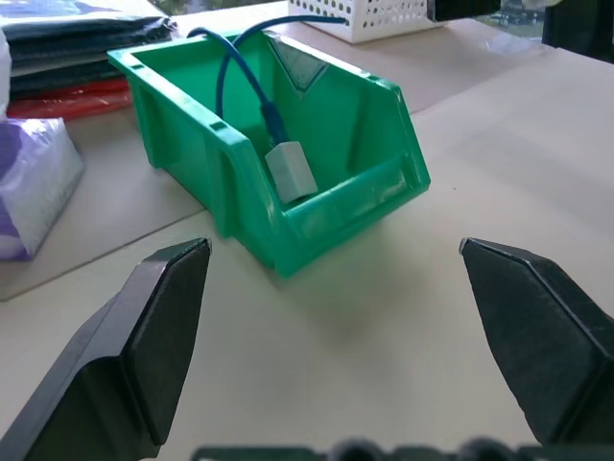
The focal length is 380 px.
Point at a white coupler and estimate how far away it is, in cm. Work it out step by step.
Pixel: (290, 170)
Opposite edges: (279, 143), (300, 197)
Size in the image = √((300 − 279)² + (197 − 143)²) = 58 px
Physical size ≈ 3.8 cm
Distance from the camera = focal length × physical size / size in the image = 380 × 3.8 / 58 = 24.9 cm
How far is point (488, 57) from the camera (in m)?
0.513
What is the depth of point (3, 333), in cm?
17.4
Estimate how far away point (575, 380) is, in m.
0.064
